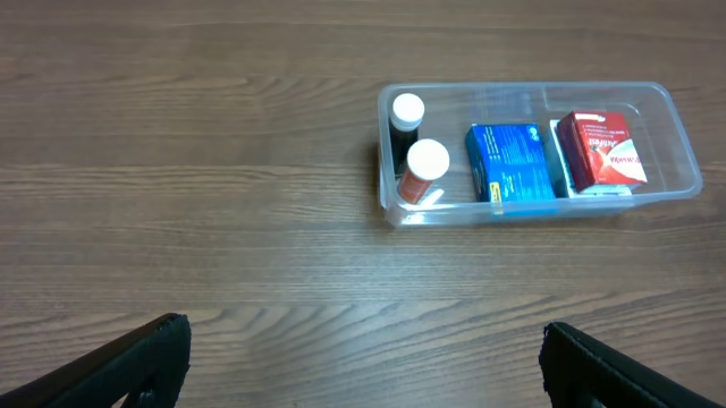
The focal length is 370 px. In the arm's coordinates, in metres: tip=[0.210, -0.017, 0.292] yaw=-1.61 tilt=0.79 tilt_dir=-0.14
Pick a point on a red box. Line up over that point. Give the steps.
Red box: at (593, 134)
Where the gripper would land: (332, 331)
Error right in the picture ≈ 0.270 m
Error up in the picture ≈ 0.203 m
Picture right, in the arm's axes = (cos(yaw), sin(yaw)) = (cos(-1.61), sin(-1.61)) = (-0.039, -0.999)
Picture up, in the arm's axes = (-sin(yaw), cos(yaw)) = (0.999, -0.039)
Move = error right × picture right + error up × picture up = 0.270 × (-0.039, -0.999) + 0.203 × (0.999, -0.039) = (0.192, -0.278) m
Goal = tip + move = (0.210, -0.017) + (0.192, -0.278) = (0.402, -0.295) m
Distance to move = √(0.192² + (-0.278)²) = 0.338 m
Lined up before the move (within 0.02 m)? 0.338 ≥ 0.02, so no
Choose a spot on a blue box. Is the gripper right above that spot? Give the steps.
Blue box: at (503, 145)
Where the gripper would land: (332, 331)
Error right in the picture ≈ 0.187 m
Error up in the picture ≈ 0.204 m
Picture right, in the arm's axes = (cos(yaw), sin(yaw)) = (cos(-1.61), sin(-1.61)) = (-0.039, -0.999)
Picture up, in the arm's axes = (-sin(yaw), cos(yaw)) = (0.999, -0.039)
Move = error right × picture right + error up × picture up = 0.187 × (-0.039, -0.999) + 0.204 × (0.999, -0.039) = (0.197, -0.195) m
Goal = tip + move = (0.210, -0.017) + (0.197, -0.195) = (0.407, -0.212) m
Distance to move = √(0.197² + (-0.195)²) = 0.277 m
Lined up (within 0.02 m)? 0.277 ≥ 0.02, so no
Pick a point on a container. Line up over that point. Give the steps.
Container: at (484, 102)
Where the gripper would land: (332, 331)
Error right in the picture ≈ 0.153 m
Error up in the picture ≈ 0.235 m
Picture right, in the arm's axes = (cos(yaw), sin(yaw)) = (cos(-1.61), sin(-1.61)) = (-0.039, -0.999)
Picture up, in the arm's axes = (-sin(yaw), cos(yaw)) = (0.999, -0.039)
Move = error right × picture right + error up × picture up = 0.153 × (-0.039, -0.999) + 0.235 × (0.999, -0.039) = (0.229, -0.162) m
Goal = tip + move = (0.210, -0.017) + (0.229, -0.162) = (0.439, -0.179) m
Distance to move = √(0.229² + (-0.162)²) = 0.281 m
Lined up before the move (within 0.02 m)? 0.281 ≥ 0.02, so no
